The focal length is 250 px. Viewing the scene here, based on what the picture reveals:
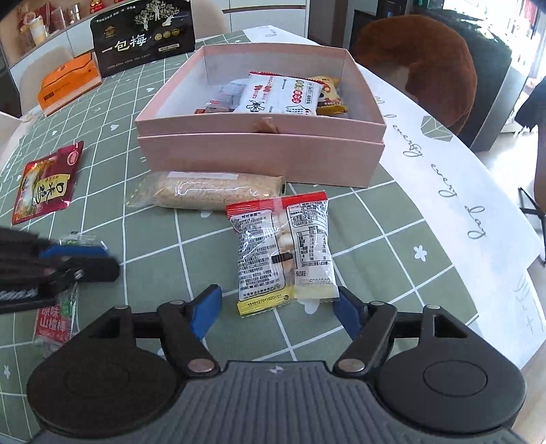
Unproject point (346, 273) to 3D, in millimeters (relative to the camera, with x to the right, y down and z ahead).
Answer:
(50, 30, 175)

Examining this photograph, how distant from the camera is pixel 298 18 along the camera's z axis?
104.4cm

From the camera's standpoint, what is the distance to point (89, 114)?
1.049 ft

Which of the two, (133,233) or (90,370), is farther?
(133,233)

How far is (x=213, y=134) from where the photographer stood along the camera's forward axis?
0.595 ft

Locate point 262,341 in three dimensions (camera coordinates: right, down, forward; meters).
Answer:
(-0.008, 0.070, 0.150)

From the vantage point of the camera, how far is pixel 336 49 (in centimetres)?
27.1

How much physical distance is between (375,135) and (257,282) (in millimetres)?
136

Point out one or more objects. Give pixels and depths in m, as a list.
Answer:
- packet (283, 251): 0.160 m

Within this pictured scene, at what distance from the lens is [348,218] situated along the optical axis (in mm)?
200

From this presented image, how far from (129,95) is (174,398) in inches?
17.99

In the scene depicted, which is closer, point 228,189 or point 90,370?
point 90,370

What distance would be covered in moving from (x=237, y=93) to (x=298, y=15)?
129.0cm

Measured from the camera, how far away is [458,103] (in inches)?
22.87

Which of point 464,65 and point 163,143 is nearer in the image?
point 163,143

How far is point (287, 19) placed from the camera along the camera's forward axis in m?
1.035

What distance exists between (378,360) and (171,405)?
0.055m

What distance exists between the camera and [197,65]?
10.62 inches
